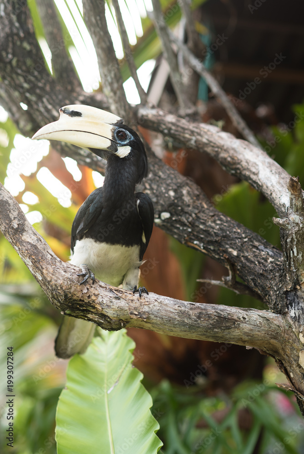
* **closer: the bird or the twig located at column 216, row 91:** The bird
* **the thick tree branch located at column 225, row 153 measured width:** 0.056 m
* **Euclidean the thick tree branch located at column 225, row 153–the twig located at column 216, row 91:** 0.293 m
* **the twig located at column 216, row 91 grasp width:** 0.022 m
